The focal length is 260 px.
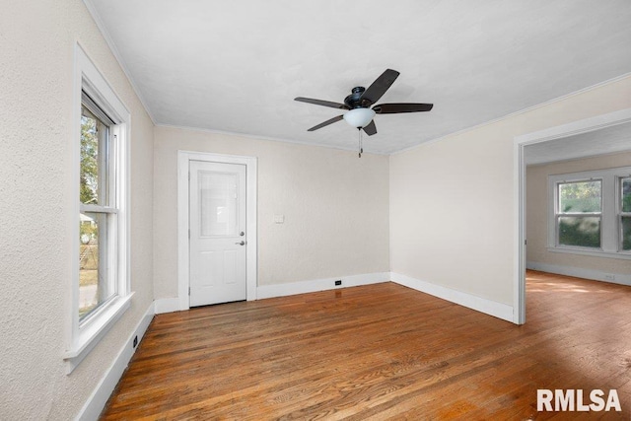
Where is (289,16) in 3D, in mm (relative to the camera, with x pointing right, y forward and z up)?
(-165, 1626, 1227)

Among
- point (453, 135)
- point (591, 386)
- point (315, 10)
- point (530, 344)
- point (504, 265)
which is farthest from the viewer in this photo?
point (453, 135)

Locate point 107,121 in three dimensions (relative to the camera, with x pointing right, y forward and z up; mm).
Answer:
(-1690, 2096, 723)

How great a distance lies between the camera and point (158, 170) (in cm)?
347

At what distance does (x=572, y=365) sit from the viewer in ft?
7.32

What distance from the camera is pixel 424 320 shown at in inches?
125

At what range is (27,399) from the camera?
102 centimetres

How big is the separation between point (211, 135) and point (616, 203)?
762 cm

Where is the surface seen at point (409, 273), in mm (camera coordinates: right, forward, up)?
(1704, 4656, -1142)

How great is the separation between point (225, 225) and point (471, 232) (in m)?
3.57

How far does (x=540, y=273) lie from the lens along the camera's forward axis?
19.4 feet

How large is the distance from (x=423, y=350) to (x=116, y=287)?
283 centimetres

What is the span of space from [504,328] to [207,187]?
4.18m

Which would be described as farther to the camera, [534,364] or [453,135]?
[453,135]

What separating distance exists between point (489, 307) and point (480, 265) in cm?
53

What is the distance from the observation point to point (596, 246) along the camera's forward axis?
531cm

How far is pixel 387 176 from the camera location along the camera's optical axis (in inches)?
201

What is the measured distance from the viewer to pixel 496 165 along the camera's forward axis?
3.34 m

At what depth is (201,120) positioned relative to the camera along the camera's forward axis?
3.36 metres

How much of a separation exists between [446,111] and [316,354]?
305cm

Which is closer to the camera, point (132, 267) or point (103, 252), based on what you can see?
point (103, 252)

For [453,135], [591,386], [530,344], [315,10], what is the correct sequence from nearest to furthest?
[315,10]
[591,386]
[530,344]
[453,135]
